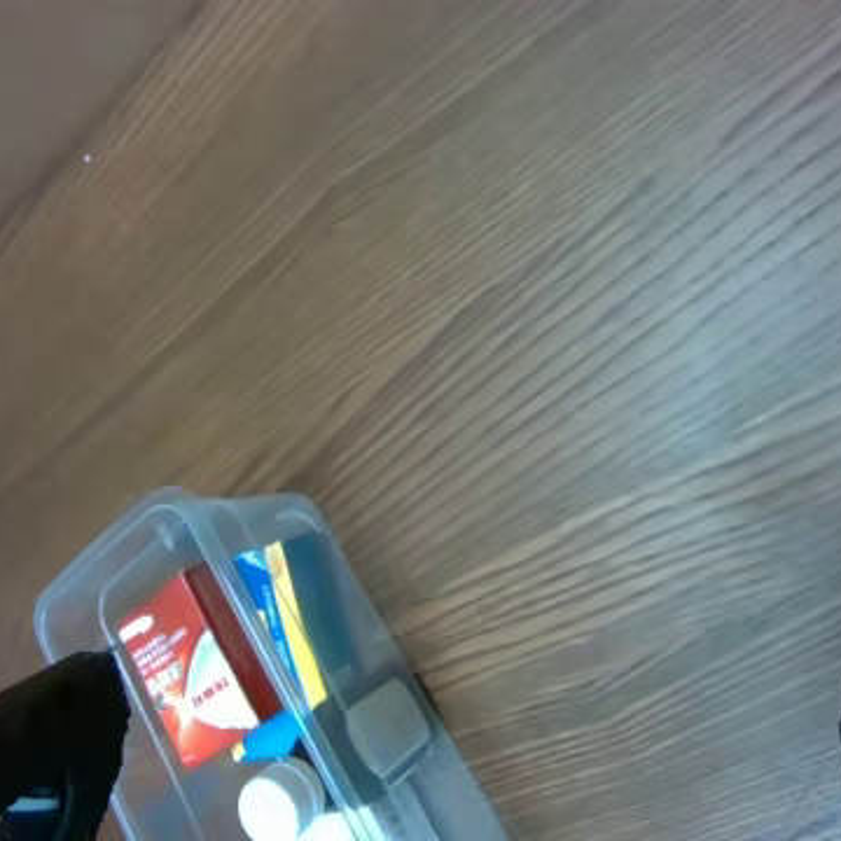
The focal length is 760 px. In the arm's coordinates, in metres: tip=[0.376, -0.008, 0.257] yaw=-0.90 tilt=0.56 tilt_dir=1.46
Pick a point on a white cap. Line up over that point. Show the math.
White cap: pixel (281, 802)
Spot straight below the gripper: (719, 471)
Offset right in the picture ≈ -0.155 m
Offset up in the picture ≈ -0.131 m
Picture right, in the arm's axes = (cos(yaw), sin(yaw)) = (cos(-0.90), sin(-0.90)) = (0.622, -0.783)
Picture up, in the arm's axes = (-sin(yaw), cos(yaw)) = (0.783, 0.622)
Move = offset right · picture right + offset up · picture up = -0.155 · (0.622, -0.783) + (-0.131) · (0.783, 0.622) = (-0.199, 0.040) m
Goal = tip + move = (0.376, -0.008) + (-0.199, 0.040) = (0.177, 0.032) m
Length of the move = √((-0.199)² + 0.040²) = 0.203 m
Lined up before moving (within 0.02 m)? 0.203 ≥ 0.02, so no
